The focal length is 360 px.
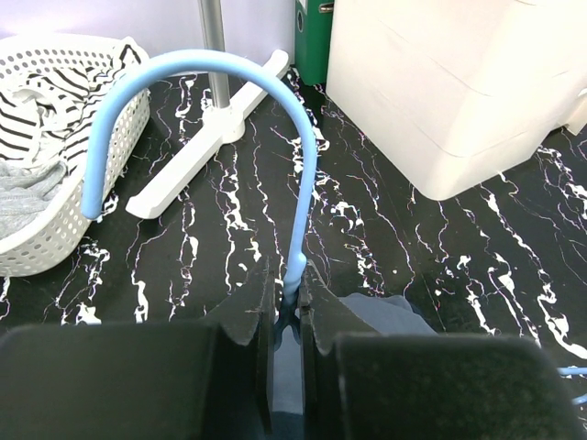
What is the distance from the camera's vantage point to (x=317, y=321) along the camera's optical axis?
8.9 centimetres

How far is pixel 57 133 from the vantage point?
457 millimetres

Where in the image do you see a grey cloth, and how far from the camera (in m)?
(23,198), 0.369 m

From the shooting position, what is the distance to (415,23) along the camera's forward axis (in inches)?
13.92

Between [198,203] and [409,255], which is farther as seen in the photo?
[198,203]

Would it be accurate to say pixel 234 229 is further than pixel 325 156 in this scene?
No

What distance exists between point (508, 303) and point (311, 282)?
1.111 feet

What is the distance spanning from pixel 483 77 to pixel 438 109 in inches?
2.42

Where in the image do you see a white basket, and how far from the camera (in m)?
[64,234], 0.367 m

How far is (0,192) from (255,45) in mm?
414

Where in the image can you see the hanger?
(307,156)

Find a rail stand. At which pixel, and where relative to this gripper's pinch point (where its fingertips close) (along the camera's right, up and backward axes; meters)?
[197, 150], offset (-0.123, 0.113, -0.311)

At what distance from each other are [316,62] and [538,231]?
386 millimetres

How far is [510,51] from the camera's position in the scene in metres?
0.289

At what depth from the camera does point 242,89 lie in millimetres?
540

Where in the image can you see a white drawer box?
[440,82]

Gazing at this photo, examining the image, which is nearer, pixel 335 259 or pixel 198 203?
pixel 335 259

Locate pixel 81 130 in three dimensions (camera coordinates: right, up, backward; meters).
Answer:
(-0.274, 0.119, -0.454)

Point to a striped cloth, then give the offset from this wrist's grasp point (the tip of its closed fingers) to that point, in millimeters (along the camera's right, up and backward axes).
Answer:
[36, 100], offset (-343, 184, -322)

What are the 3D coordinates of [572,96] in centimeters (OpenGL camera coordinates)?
(32.0, 14.6, -40.7)

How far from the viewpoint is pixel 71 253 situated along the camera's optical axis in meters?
0.399

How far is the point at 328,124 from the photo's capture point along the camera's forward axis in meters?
0.528

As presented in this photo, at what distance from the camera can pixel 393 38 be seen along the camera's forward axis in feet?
1.280
